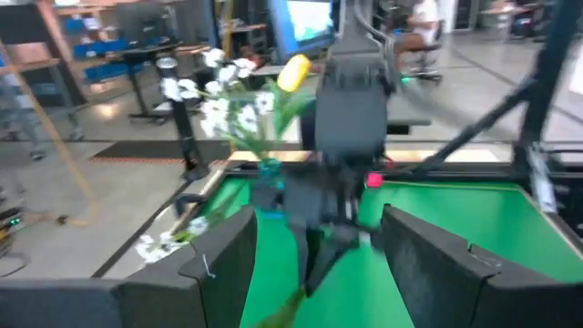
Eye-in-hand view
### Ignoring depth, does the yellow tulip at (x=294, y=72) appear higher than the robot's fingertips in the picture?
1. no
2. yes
2. yes

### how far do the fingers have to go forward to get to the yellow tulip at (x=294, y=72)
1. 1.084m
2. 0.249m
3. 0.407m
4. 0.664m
3. 0.407m

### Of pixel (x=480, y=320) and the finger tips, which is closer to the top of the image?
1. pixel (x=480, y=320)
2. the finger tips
2. the finger tips

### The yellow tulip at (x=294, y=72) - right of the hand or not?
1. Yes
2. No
2. No

